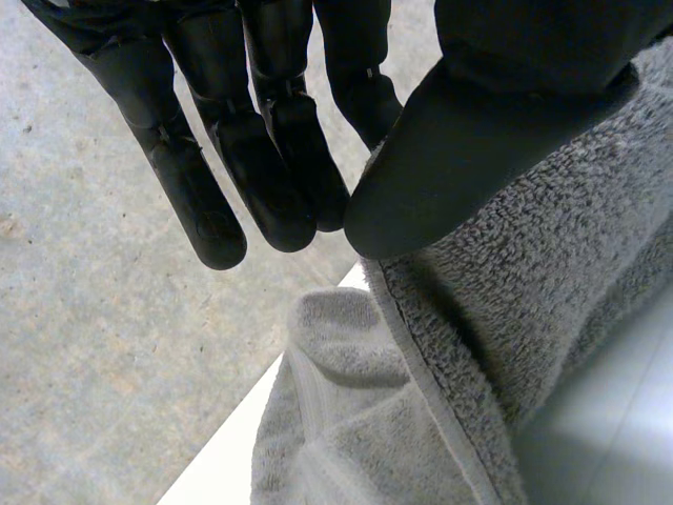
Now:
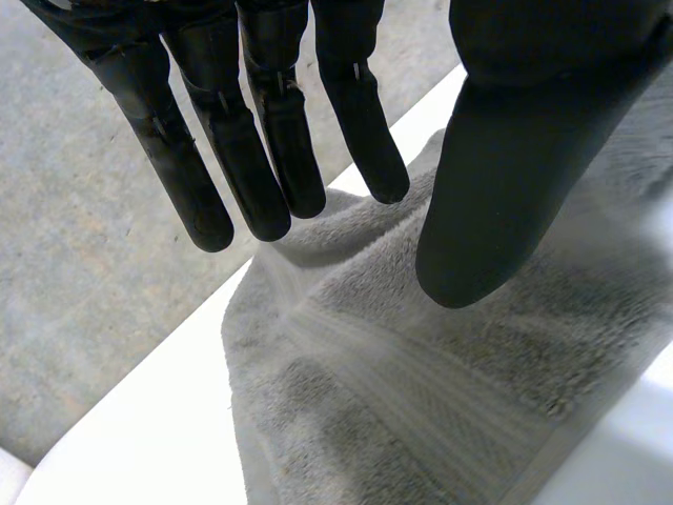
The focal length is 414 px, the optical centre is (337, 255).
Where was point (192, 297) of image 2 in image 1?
[222, 406]
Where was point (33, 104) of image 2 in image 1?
[62, 239]
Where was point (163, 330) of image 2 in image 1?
[194, 446]
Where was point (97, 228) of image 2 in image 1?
[125, 349]
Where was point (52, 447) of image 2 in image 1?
out of view
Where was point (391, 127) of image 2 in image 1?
hidden
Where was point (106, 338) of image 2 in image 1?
[137, 461]
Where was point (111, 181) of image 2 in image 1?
[136, 301]
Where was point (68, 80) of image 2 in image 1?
[94, 212]
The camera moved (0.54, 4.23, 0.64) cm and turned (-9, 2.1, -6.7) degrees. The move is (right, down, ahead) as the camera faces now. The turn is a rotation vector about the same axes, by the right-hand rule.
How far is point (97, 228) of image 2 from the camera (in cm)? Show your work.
Match in image 1: (125, 349)
Lens distortion: small
Without the rotation = (125, 349) rotated by (9, -2.1, 6.7) degrees = (104, 258)
Disparity in y = 258 - 228 = 30 px
Pixels from centre = 258 - 255 = 3 px
Depth = (focal length · move down - pixels from centre · move ahead) / disparity = (414 · 4.23 - 3 · 0.64) / 30 = (1751.22 - 1.92) / 30 = 1749.3 / 30 = 58.3 cm
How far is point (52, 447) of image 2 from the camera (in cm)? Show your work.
Match in image 1: out of view, so can't triangulate
Depth ≈ 58.1 cm
